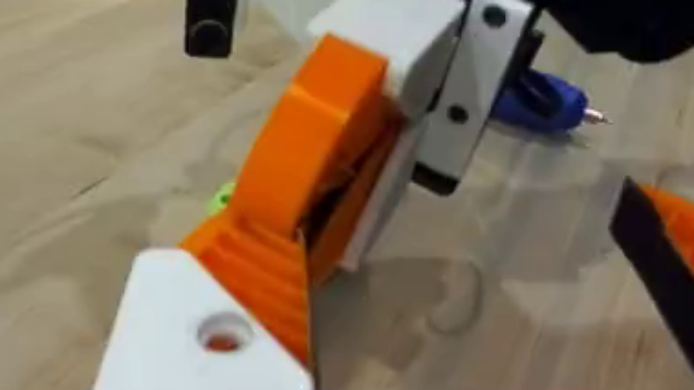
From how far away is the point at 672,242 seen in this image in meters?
0.128

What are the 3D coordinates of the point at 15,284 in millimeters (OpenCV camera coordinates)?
(-171, 46, 338)

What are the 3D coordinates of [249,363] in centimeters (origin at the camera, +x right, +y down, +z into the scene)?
(-1.2, 2.1, 8.5)

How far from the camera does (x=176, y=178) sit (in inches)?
16.76

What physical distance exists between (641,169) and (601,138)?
0.143 ft

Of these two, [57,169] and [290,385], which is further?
[57,169]

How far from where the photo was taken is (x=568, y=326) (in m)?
0.384

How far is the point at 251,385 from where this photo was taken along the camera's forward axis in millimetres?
82

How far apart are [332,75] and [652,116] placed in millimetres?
538

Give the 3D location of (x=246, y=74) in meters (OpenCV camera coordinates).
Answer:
(-0.085, -0.101, 0.552)

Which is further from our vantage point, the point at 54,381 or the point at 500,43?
the point at 54,381

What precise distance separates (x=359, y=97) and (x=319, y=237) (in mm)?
61

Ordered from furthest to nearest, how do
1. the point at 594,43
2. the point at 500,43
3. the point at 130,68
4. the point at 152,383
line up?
the point at 130,68
the point at 594,43
the point at 500,43
the point at 152,383

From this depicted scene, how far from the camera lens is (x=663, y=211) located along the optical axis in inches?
5.31

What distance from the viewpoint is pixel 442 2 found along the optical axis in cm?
19.1

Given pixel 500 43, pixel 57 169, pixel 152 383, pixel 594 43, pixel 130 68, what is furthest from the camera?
pixel 130 68

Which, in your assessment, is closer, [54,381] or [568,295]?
[54,381]

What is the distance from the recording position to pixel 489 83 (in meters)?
0.212

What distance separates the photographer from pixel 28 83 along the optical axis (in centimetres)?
48.9

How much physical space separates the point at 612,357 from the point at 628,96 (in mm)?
343

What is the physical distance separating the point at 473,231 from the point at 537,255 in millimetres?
41

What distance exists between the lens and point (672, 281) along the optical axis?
12.8 centimetres

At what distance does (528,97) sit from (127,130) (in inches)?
12.03
